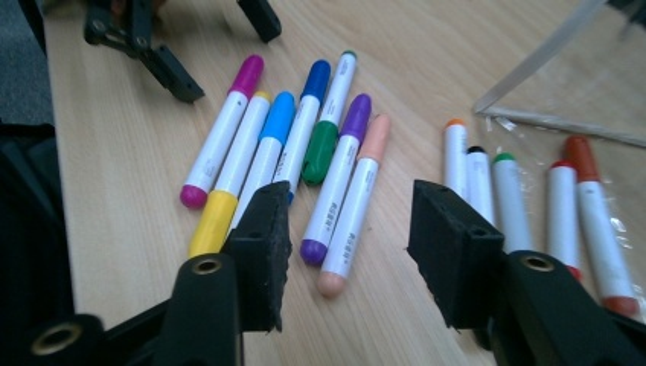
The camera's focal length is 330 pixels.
> How far off is the peach marker seen at (354, 206) from whoever took this picture?
A. 88.4cm B. 53.5cm C. 32.4cm D. 19.6cm
D
> camera to the purple marker seen at (335, 179) longer than camera to the spot at (470, 150)?
A. No B. Yes
A
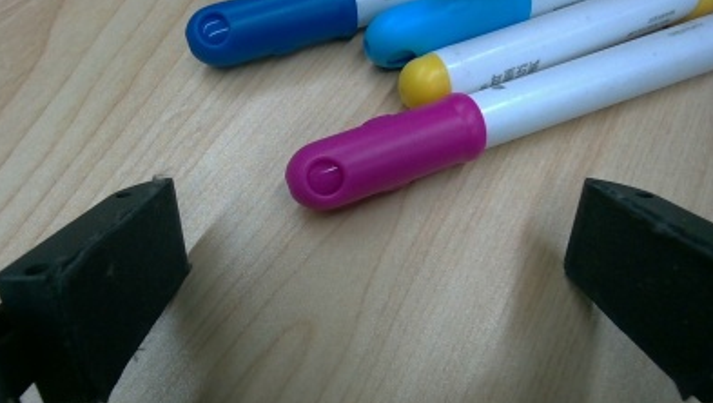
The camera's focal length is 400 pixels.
> How far off is the magenta marker seen at (389, 151) from whoever took this picture?
A. 3.8cm B. 5.8cm C. 9.0cm D. 2.5cm
C
> camera to the spot at (646, 273) longer than camera to the spot at (612, 365)?
A. No B. Yes
A
